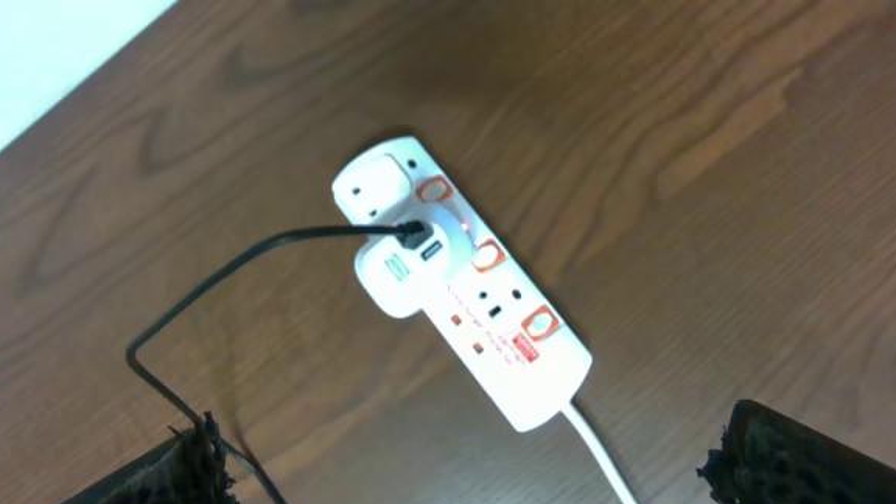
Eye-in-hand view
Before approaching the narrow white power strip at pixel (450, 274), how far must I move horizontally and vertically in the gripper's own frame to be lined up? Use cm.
It's 0.4 cm left and 5.1 cm down.
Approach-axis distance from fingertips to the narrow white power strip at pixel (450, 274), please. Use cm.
Close to 20.1 cm.
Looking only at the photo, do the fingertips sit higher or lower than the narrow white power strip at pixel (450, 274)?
The fingertips are lower in the photo.
